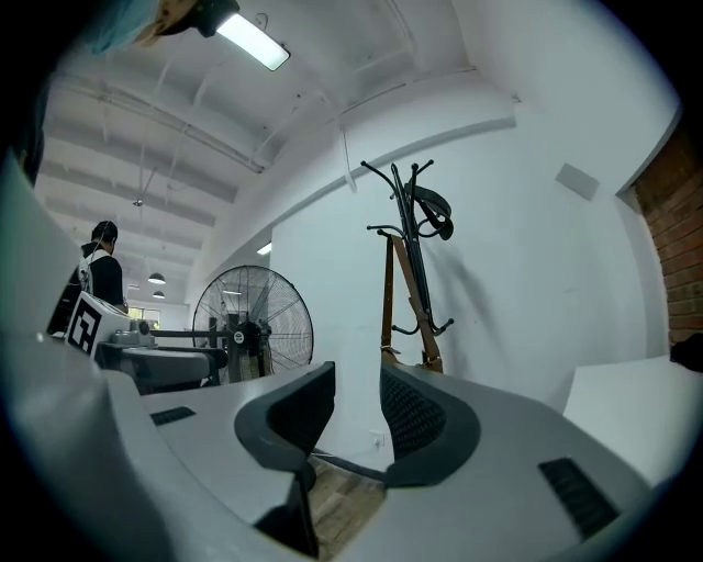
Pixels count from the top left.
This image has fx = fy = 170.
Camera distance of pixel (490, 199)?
Looks like 66.1 centimeters.
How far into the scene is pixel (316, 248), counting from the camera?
Its depth is about 123.7 centimeters.
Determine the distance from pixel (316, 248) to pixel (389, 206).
roughly 60.8 centimeters
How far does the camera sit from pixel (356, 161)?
Close to 111.8 centimeters.
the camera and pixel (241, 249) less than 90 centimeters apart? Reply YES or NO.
NO
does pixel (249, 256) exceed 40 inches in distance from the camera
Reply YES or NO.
YES
